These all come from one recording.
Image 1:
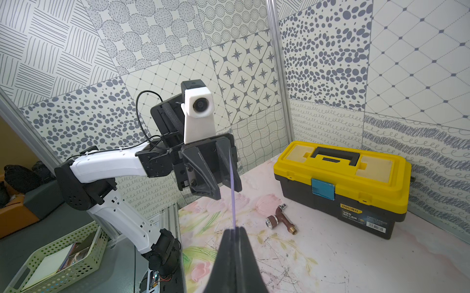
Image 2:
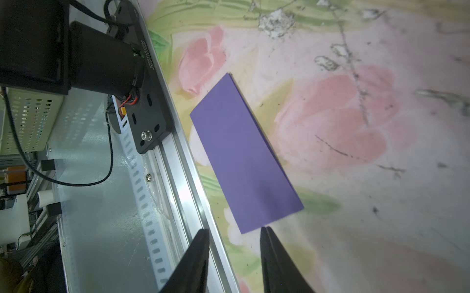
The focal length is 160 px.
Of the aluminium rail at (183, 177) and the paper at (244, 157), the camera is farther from the aluminium rail.
